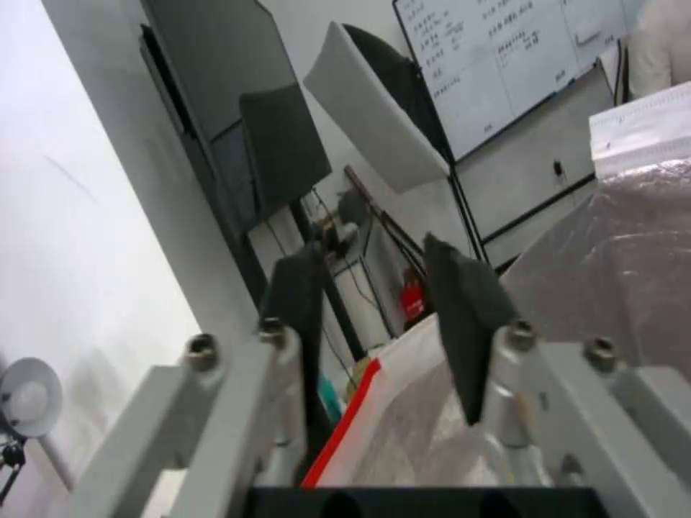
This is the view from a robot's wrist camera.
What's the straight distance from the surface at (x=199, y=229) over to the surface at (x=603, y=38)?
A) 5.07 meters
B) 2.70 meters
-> B
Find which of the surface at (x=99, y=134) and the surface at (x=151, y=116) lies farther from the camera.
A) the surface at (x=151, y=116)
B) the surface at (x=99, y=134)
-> A
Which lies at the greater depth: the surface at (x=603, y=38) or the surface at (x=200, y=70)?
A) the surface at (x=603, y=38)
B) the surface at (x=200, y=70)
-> A
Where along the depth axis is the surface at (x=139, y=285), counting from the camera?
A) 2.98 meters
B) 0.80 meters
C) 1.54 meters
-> B
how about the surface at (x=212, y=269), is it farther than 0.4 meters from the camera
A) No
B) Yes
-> B
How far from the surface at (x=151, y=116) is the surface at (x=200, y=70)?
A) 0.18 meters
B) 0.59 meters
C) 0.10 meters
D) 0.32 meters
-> A
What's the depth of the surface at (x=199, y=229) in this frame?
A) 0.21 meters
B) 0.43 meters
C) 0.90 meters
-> C
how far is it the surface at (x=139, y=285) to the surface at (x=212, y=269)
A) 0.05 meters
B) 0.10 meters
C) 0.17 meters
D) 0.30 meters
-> C
